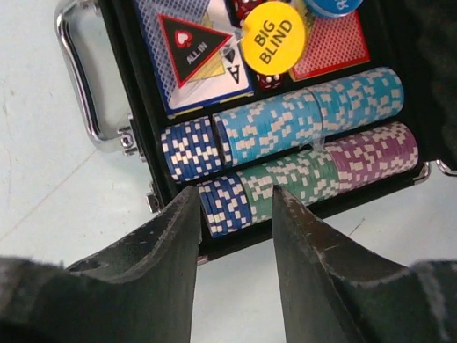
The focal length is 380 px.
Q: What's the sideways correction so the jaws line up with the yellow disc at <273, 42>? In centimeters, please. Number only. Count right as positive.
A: 2.6
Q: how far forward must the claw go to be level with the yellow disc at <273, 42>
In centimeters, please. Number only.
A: 14.2
